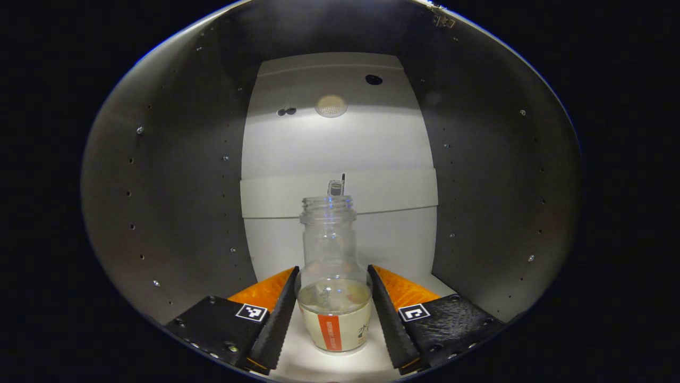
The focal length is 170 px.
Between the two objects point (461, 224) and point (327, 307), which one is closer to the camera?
point (327, 307)

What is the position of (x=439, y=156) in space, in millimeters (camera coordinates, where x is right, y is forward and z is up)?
(160, 232, 69)

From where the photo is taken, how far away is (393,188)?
9.66 inches

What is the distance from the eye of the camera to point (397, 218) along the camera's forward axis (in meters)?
0.245

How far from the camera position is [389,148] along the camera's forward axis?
0.252 m

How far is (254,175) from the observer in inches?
10.02

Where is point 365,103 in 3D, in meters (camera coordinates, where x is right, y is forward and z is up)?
(0.048, 0.259, 0.183)

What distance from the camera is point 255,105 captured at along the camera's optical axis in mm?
259

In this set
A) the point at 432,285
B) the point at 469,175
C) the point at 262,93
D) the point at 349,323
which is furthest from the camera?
the point at 262,93

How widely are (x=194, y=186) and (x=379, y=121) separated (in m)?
0.290

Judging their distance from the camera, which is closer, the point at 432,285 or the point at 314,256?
the point at 314,256

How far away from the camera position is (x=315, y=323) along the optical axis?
92 millimetres

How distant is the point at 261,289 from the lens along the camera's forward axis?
0.311ft

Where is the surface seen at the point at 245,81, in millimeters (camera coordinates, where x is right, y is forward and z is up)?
(-181, 223, 249)

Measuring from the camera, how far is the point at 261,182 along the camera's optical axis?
0.823ft

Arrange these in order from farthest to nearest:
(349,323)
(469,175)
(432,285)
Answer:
(432,285) > (469,175) > (349,323)

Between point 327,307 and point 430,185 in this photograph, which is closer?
point 327,307

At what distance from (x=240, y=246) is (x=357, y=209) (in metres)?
0.201

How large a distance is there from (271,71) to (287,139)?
8.71 inches

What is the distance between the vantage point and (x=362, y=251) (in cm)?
24.6

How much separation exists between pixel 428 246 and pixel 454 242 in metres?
0.055

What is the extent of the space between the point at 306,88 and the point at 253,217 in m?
0.283

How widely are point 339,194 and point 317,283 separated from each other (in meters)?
0.157
